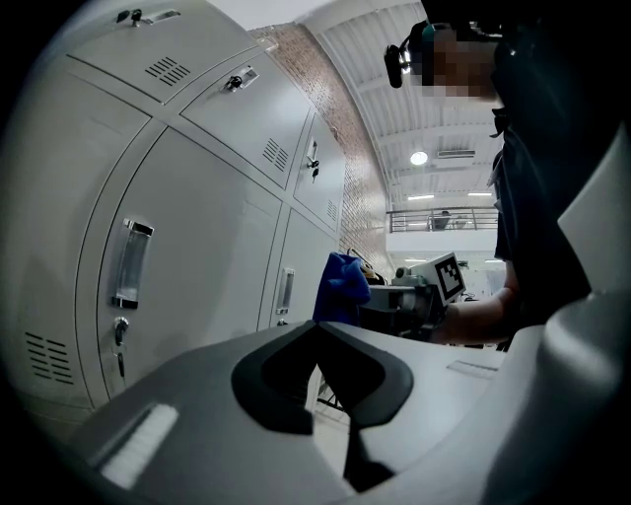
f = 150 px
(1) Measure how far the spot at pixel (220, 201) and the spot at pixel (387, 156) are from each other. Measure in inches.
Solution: approximately 205.4 inches
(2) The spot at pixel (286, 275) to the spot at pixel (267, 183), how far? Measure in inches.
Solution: approximately 8.2 inches
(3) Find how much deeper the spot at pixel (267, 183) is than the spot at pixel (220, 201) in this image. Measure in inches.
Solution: approximately 3.1 inches
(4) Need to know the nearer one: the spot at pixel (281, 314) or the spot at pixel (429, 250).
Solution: the spot at pixel (281, 314)
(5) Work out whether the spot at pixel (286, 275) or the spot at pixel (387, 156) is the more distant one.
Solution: the spot at pixel (387, 156)
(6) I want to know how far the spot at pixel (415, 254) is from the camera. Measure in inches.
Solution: approximately 174.3 inches
